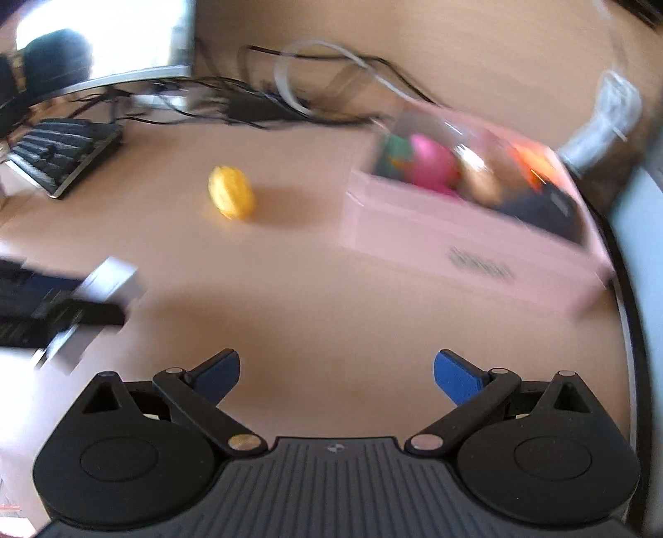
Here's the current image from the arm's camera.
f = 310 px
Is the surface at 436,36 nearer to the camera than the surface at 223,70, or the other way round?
surface at 436,36

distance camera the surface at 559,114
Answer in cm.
26.7

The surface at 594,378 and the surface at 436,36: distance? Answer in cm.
39.4

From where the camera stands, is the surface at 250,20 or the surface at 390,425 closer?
surface at 390,425

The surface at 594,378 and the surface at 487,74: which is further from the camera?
surface at 487,74

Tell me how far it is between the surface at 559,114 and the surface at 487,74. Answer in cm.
10.3

